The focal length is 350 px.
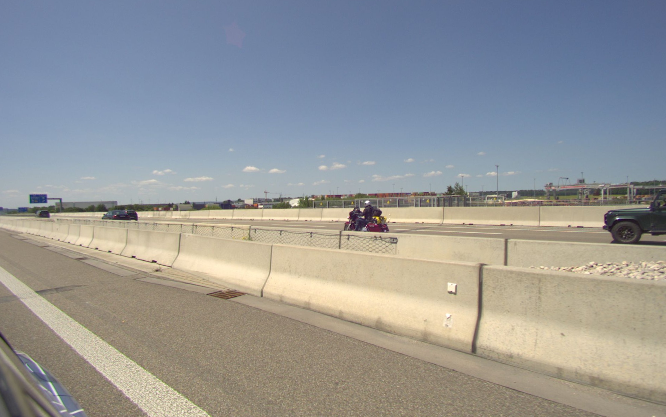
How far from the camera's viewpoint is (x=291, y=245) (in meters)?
9.05

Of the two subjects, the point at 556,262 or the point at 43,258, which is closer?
the point at 556,262

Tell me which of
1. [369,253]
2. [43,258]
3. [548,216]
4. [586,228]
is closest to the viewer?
[369,253]

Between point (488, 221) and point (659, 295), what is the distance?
21772 millimetres

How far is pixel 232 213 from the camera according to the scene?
1711 inches

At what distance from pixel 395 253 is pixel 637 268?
353 cm

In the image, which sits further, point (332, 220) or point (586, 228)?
point (332, 220)

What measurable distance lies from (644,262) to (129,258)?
11220 millimetres

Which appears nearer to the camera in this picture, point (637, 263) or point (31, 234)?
point (637, 263)

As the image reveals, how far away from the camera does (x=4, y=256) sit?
40.6ft

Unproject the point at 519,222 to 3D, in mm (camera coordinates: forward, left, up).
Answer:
(21951, -11535, -832)

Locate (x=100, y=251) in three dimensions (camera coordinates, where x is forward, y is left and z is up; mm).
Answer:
(11712, 7792, -1403)

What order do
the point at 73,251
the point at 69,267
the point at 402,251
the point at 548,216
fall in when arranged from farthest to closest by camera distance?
1. the point at 548,216
2. the point at 73,251
3. the point at 69,267
4. the point at 402,251

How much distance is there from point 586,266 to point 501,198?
42844 millimetres

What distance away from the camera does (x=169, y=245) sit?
862 cm

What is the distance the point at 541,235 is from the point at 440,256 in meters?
13.8

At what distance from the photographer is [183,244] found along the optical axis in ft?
26.7

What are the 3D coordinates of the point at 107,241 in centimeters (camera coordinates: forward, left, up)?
(1181, 764, -107)

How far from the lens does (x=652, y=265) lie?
4.49 m

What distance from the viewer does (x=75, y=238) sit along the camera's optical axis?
14469 millimetres

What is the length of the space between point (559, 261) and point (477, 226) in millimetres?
19307

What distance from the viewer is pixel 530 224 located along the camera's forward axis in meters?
21.5

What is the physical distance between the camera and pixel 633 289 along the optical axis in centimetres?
288
